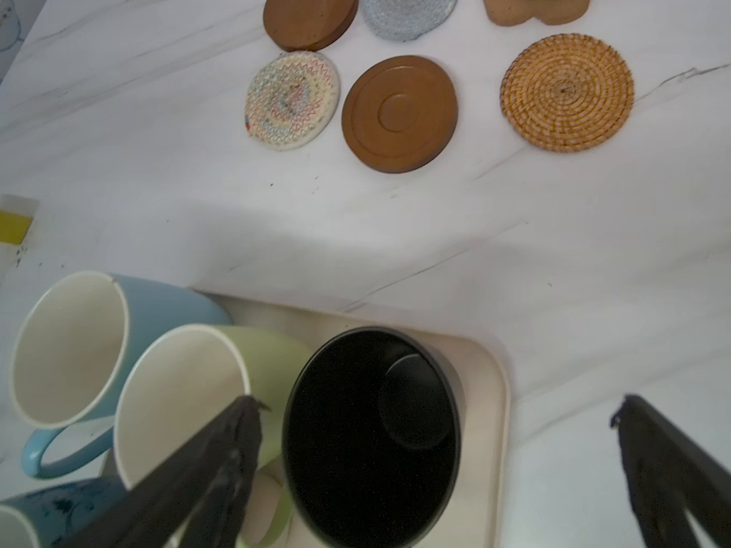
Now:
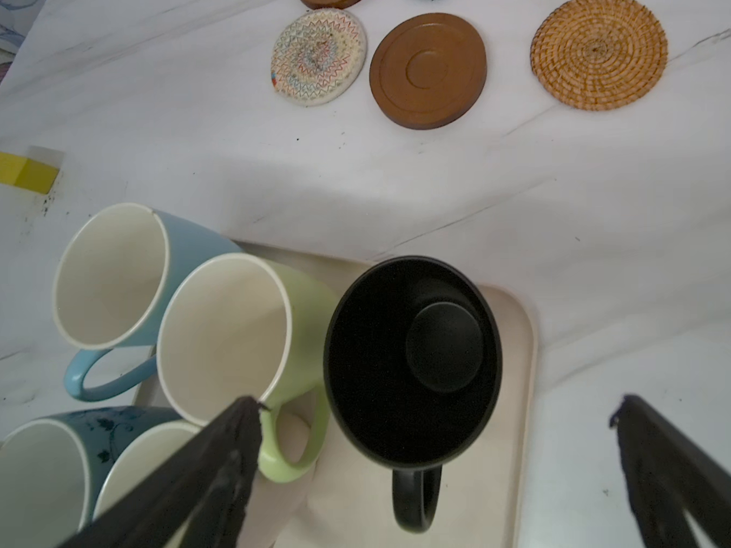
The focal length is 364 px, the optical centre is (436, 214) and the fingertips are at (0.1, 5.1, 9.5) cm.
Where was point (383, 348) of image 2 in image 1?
[351, 409]
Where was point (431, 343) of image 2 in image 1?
[405, 396]
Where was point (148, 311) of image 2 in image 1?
[108, 384]
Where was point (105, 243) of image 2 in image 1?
[63, 314]
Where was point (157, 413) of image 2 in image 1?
[121, 488]
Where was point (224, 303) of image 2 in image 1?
[186, 372]
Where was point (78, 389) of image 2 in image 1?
[36, 467]
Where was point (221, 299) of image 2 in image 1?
[183, 369]
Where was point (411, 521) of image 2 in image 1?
out of view
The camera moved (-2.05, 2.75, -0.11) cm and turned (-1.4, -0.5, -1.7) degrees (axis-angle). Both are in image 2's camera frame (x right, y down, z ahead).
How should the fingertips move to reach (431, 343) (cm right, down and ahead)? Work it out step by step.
Same point in image 1: (405, 396)
Lens distortion: small, but non-square pixels can throw off triangulation
Depth by eye ≈ 26.6 cm
Right of the camera ≈ -0.4 cm
Down from the camera ≈ 8.8 cm
Offset = (right, down, depth) - fingertips = (-0.4, 8.8, 26.6) - (0.1, 5.1, 9.5) = (-0.5, 3.7, 17.1) cm
Would the fingertips close on that exact spot? no
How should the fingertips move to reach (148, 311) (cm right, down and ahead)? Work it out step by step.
Same point in image 1: (108, 384)
Lens distortion: small
Without the rotation = (108, 384) rotated by (1.4, 0.5, 1.7) degrees = (112, 362)
Shift in y = 362 - 311 = 51 px
Pixels from centre = 362 - 214 = 148 px
Depth = (focal length * move down - pixels from centre * move ahead) / shift = (364 * 2.75 - 148 * (-0.11)) / 51 = (1001 - (-16.28)) / 51 = 1017.28 / 51 = 19.9 cm
Right of the camera ≈ -15.7 cm
Down from the camera ≈ 5.0 cm
Offset = (right, down, depth) - fingertips = (-15.7, 5.0, 19.9) - (0.1, 5.1, 9.5) = (-15.8, -0.1, 10.4) cm
Would the fingertips close on that exact spot? no
